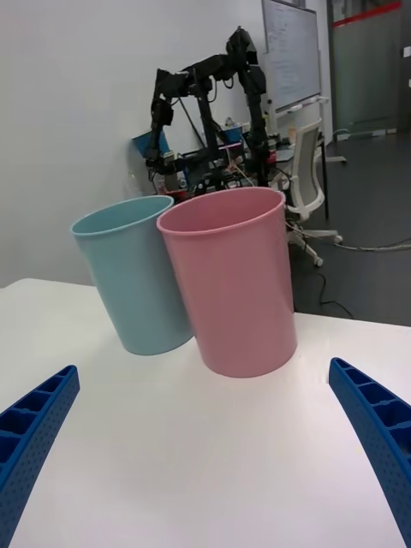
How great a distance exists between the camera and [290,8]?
324.5 centimetres

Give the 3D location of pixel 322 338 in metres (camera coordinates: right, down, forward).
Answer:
(0.178, 0.092, 0.496)

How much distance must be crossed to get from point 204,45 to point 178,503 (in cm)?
305.8

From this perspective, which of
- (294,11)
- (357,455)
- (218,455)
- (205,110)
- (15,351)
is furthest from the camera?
(294,11)

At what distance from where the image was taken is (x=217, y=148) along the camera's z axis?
3.198 feet

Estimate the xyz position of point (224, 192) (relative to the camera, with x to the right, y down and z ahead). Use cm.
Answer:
(3.3, -12.4, 49.5)

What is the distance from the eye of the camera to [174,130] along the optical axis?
232.8 cm

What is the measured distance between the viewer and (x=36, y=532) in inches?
13.30

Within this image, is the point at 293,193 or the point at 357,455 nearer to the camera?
the point at 357,455

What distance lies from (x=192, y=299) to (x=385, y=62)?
22.046ft

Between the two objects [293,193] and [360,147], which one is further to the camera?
[360,147]

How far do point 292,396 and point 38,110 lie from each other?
169.0 cm

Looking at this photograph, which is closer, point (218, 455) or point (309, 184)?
point (218, 455)

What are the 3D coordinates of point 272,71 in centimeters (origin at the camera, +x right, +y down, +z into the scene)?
(64.5, -187.3, 303.3)

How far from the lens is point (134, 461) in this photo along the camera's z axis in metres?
0.39

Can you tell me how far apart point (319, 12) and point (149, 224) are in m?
6.38

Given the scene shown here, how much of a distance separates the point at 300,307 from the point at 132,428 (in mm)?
1665

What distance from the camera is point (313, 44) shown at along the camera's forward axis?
3905 mm

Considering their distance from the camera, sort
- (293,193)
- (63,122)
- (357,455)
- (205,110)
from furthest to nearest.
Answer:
(293,193)
(63,122)
(205,110)
(357,455)

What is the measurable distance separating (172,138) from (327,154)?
396.2cm

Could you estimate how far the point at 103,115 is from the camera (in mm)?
1844

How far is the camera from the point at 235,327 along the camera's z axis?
1.382 feet

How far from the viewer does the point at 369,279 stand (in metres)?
2.06
